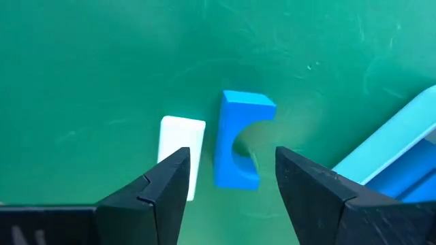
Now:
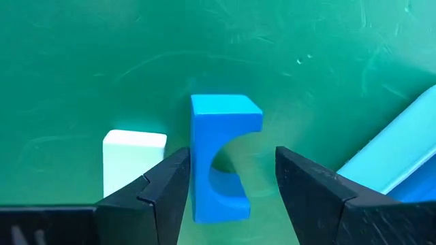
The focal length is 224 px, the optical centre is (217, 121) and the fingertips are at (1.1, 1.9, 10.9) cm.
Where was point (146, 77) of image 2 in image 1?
[193, 78]
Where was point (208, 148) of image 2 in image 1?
[231, 130]
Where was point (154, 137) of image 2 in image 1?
[196, 122]
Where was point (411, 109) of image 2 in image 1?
[408, 108]
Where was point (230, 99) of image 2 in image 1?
[252, 95]
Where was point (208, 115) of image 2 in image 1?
[233, 104]
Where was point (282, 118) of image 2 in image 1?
[295, 112]
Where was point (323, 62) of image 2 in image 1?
[329, 68]
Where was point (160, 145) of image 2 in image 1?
[200, 129]
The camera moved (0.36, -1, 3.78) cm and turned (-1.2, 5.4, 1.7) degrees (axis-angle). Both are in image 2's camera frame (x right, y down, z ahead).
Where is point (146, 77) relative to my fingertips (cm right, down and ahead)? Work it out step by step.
Match in image 1: (193, 78)
Lens distortion: small
Without the rotation = (193, 78) rotated by (1.2, -5.4, -1.7) degrees = (170, 73)
Disparity in x = 170 - 146 = 24 px
Pixels from centre = 170 - 217 = -47 px
Depth = (focal length × move right - pixels from centre × move ahead) / disparity = (224 × 0.36 - (-47) × 3.78) / 24 = (80.64 - (-177.66)) / 24 = 258.3 / 24 = 10.8 cm
Right of the camera = (x - centre x) × depth / focal length = (146 - 217) × 10.8 / 224 = -3.4 cm
Down from the camera = (y - centre y) × depth / focal length = (77 - 121) × 10.8 / 224 = -2.1 cm
From the fingertips = (right, down, depth) - fingertips = (-3.4, -2.1, 10.8) - (1.1, 1.9, 10.9) = (-4.5, -4.0, -0.1) cm
Between the fingers? no
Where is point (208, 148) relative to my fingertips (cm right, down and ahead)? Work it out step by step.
Match in image 1: (231, 130)
Lens distortion: small
Without the rotation = (231, 130) rotated by (1.2, -5.4, -1.7) degrees = (210, 125)
Disparity in y = 125 - 148 = -23 px
Pixels from centre = 125 - 121 = 4 px
Depth = (focal length × move down - pixels from centre × move ahead) / disparity = (224 × (-1) - 4 × 3.78) / (-23) = (-224 - 15.12) / (-23) = -239.12 / (-23) = 10.4 cm
Right of the camera = (x - centre x) × depth / focal length = (208 - 217) × 10.4 / 224 = -0.4 cm
Down from the camera = (y - centre y) × depth / focal length = (148 - 121) × 10.4 / 224 = 1.3 cm
From the fingertips = (right, down, depth) - fingertips = (-0.4, 1.3, 10.4) - (1.1, 1.9, 10.9) = (-1.5, -0.6, -0.5) cm
Between the fingers? yes
